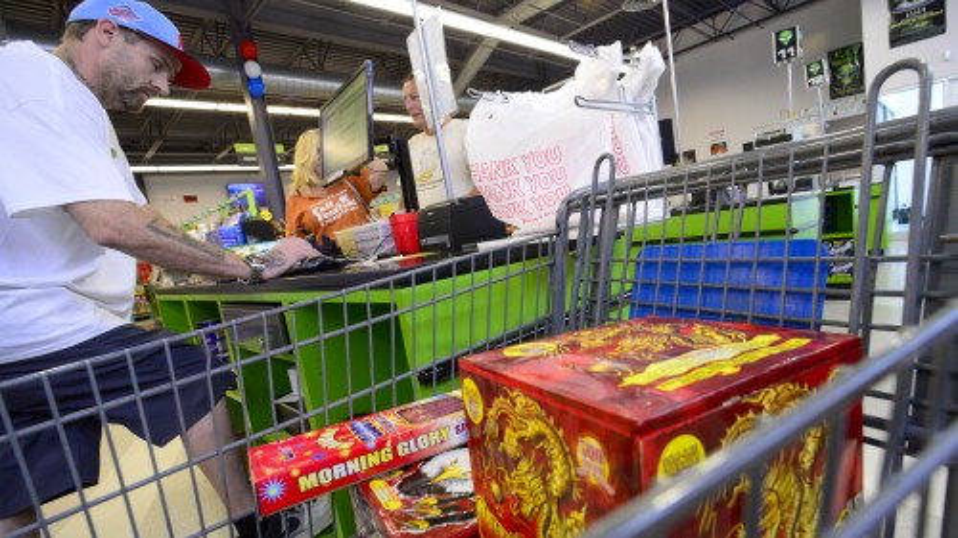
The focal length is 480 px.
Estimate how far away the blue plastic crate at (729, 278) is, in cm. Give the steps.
Opposite edges: (634, 273), (826, 286)
Real size ≈ 31.5 cm
Size in pixels = √((826 − 634)² + (286 − 273)²) = 192 px
Distance = focal length × real size ÷ size in pixels = 480 × 31.5 ÷ 192 = 78.8 cm
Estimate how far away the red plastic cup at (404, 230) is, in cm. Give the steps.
Opposite edges: (405, 212), (405, 254)
Real size ≈ 14.0 cm
Size in pixels = 254 − 212 = 42 px
Distance = focal length × real size ÷ size in pixels = 480 × 14.0 ÷ 42 = 160.0 cm
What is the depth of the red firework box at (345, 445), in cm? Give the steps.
Opposite edges: (252, 483), (465, 423)
Real size ≈ 35.2 cm
Size in pixels = √((465 − 252)² + (483 − 423)²) = 221 px
Distance = focal length × real size ÷ size in pixels = 480 × 35.2 ÷ 221 = 76.5 cm
